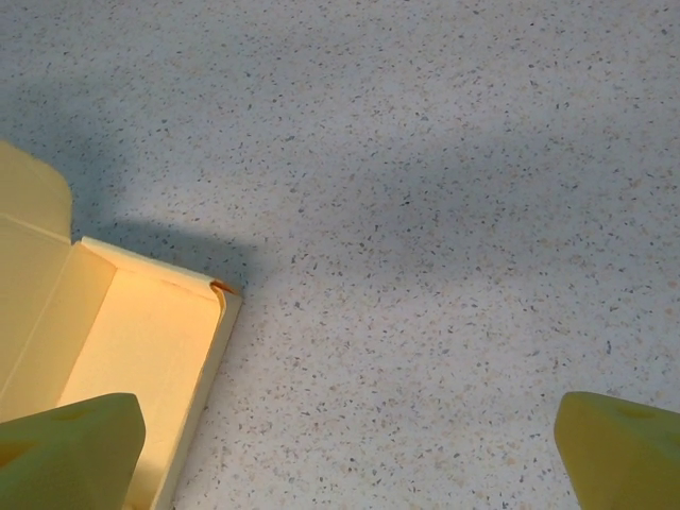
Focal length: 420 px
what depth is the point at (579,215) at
27.2 centimeters
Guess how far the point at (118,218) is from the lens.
31.4 centimeters
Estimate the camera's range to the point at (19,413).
25.5 centimeters
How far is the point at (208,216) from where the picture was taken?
30.5 centimeters
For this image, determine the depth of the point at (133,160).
32.9 centimeters
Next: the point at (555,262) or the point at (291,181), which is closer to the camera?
The point at (555,262)
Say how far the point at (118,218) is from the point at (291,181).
13.6 centimeters
